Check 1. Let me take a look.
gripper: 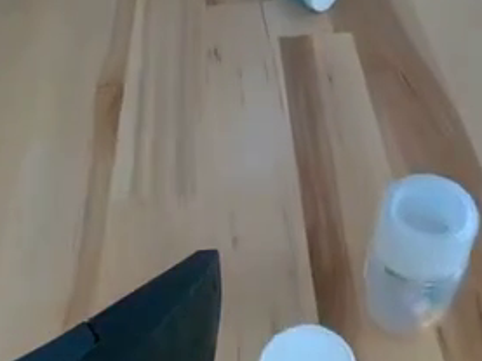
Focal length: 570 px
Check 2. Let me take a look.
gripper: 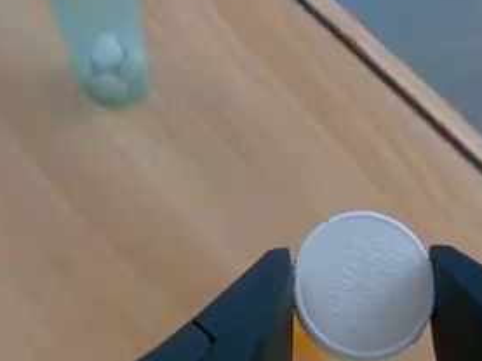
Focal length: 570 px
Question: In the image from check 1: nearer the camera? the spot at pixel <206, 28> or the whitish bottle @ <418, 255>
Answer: Out of the spot at pixel <206, 28> and the whitish bottle @ <418, 255>, closest to the camera is the whitish bottle @ <418, 255>.

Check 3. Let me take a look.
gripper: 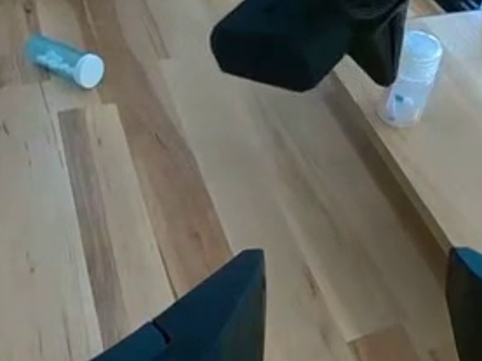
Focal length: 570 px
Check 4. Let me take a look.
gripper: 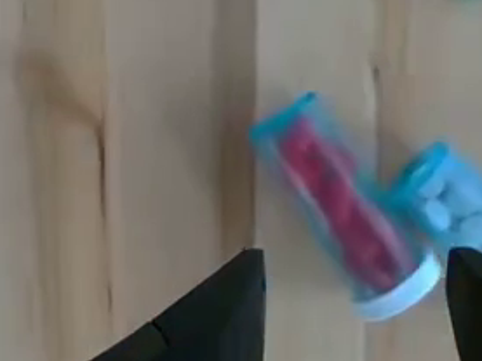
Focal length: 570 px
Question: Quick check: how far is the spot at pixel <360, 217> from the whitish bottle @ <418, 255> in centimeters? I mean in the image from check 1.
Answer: A string stretched from the spot at pixel <360, 217> to the whitish bottle @ <418, 255> would measure 7.8 cm.

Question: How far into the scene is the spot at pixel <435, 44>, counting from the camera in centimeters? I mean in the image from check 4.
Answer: Seen from the camera, the spot at pixel <435, 44> lies at a depth of 16.0 cm.

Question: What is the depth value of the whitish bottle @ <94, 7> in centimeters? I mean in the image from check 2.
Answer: The whitish bottle @ <94, 7> has a depth from the camera of 15.6 cm.

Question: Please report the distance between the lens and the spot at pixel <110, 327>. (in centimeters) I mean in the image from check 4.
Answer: Relative to the camera, the spot at pixel <110, 327> sits at a depth of 18.8 cm.

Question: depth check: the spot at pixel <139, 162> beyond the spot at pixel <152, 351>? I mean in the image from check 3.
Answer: Yes.

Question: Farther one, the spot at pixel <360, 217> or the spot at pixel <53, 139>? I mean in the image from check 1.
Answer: Looking at the spot at pixel <360, 217> and the spot at pixel <53, 139>, the one further back is the spot at pixel <53, 139>.

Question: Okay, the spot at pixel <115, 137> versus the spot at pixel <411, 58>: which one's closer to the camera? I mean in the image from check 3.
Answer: Between the spot at pixel <115, 137> and the spot at pixel <411, 58>, the one that comes first in depth is the spot at pixel <411, 58>.

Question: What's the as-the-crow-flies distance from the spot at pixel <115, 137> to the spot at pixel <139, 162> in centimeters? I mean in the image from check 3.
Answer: Straight-line distance, the spot at pixel <115, 137> to the spot at pixel <139, 162>: 3.2 cm.

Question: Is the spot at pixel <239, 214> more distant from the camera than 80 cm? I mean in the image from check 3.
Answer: No.

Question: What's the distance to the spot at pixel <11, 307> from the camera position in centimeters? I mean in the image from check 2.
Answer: The range from the camera to the spot at pixel <11, 307> is 16.3 cm.

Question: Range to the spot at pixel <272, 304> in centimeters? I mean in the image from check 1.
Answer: The camera is separated from the spot at pixel <272, 304> by 22.5 cm.

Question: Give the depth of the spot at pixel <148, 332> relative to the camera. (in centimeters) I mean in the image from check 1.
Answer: The spot at pixel <148, 332> appears at a camera distance of 7.3 cm.

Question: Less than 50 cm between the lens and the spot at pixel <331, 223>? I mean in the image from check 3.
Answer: Yes.

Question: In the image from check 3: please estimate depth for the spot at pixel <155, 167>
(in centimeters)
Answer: Looking through the camera, the spot at pixel <155, 167> is about 42.2 cm away.

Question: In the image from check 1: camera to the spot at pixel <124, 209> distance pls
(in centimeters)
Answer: Seen from the camera, the spot at pixel <124, 209> lies at a depth of 26.3 cm.

